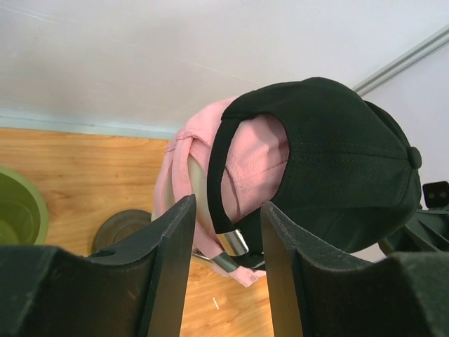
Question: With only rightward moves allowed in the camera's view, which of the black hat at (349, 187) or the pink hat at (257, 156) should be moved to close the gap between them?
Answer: the pink hat

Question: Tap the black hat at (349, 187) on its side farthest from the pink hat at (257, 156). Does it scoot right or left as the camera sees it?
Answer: left

